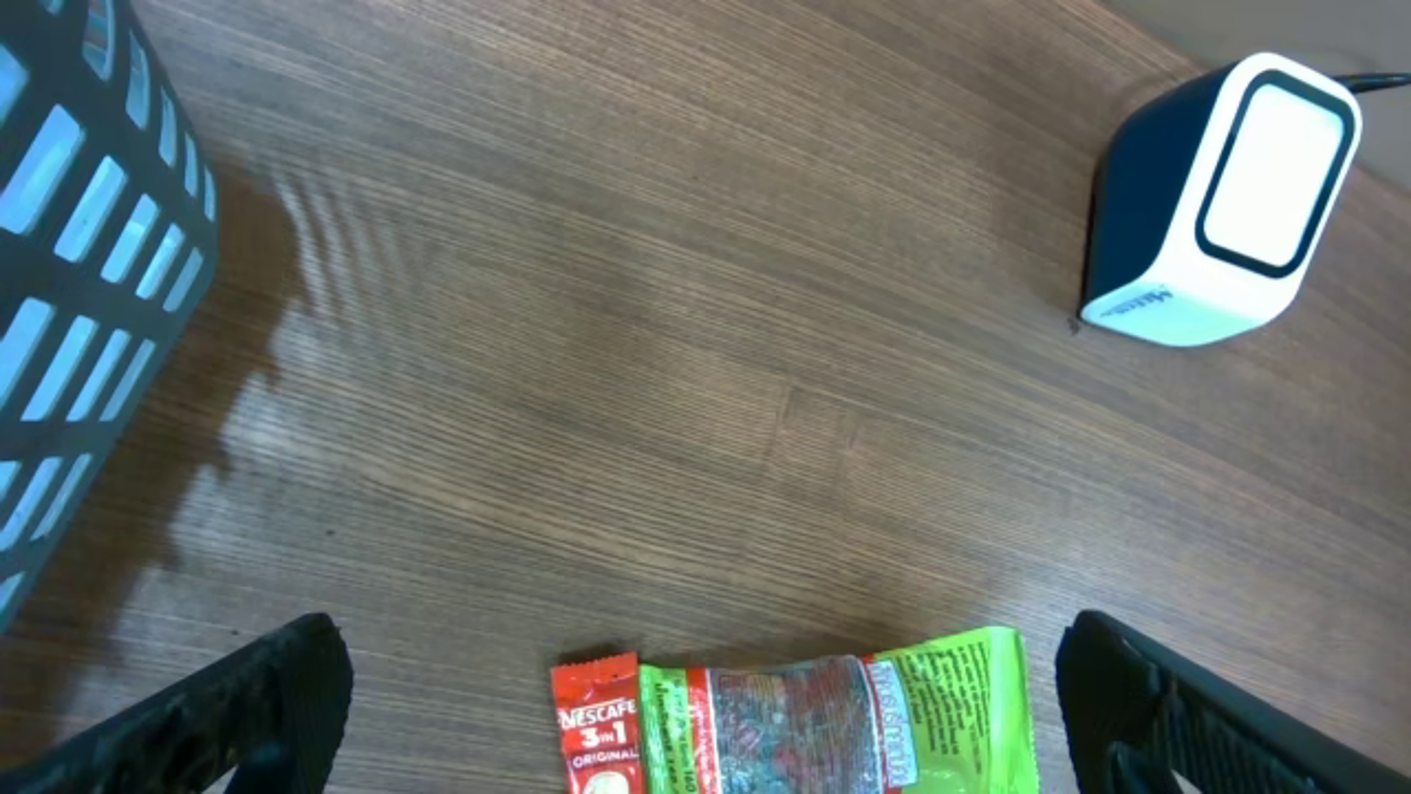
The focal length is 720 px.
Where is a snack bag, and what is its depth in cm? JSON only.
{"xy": [905, 720], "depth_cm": 28.6}
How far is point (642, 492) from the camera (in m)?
0.306
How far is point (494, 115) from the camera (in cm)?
30.3
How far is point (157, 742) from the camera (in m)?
0.064
